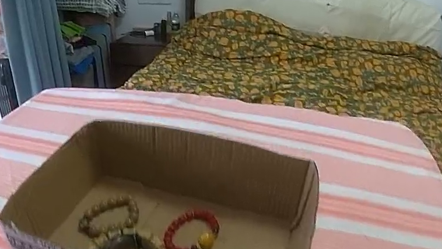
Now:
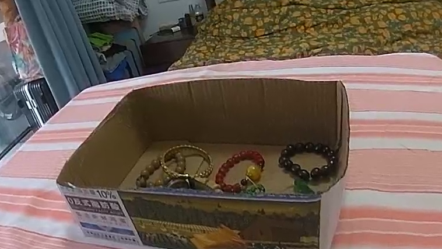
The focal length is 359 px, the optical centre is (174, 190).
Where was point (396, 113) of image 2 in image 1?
[360, 191]
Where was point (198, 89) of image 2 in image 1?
[163, 136]
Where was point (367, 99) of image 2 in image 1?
[333, 168]
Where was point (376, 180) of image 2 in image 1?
out of view
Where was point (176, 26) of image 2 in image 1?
[150, 30]
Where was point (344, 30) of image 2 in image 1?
[318, 70]
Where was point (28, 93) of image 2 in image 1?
out of view
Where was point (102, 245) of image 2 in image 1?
out of view
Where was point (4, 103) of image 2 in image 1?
out of view
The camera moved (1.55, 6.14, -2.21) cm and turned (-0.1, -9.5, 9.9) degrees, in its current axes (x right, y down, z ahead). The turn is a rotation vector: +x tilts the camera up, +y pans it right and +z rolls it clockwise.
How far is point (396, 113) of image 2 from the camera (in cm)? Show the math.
In image 1: (360, 191)
Lens distortion: too large to triangulate
Estimated depth: about 45.0 cm
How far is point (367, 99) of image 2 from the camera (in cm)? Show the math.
In image 1: (333, 168)
Lens distortion: too large to triangulate
Estimated depth: about 50.3 cm
